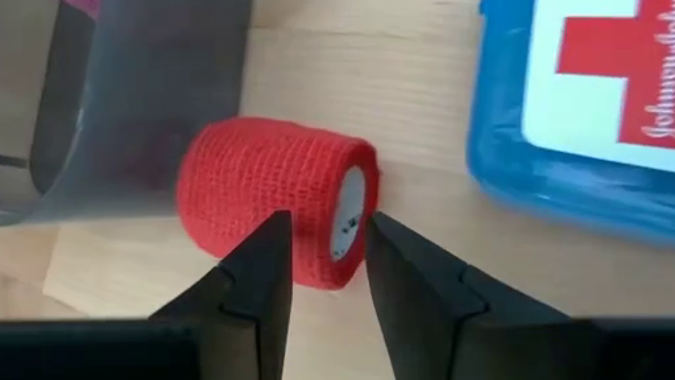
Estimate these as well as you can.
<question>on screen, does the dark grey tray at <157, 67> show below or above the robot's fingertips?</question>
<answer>above</answer>
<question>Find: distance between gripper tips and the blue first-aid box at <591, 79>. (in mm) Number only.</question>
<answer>69</answer>
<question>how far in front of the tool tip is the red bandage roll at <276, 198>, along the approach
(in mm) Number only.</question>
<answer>10</answer>
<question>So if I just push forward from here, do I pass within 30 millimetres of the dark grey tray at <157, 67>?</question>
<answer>no</answer>
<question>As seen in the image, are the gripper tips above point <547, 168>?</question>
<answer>no</answer>
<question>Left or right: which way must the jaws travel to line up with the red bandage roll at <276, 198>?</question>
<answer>left</answer>
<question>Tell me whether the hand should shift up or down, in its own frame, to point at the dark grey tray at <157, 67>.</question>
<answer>up</answer>
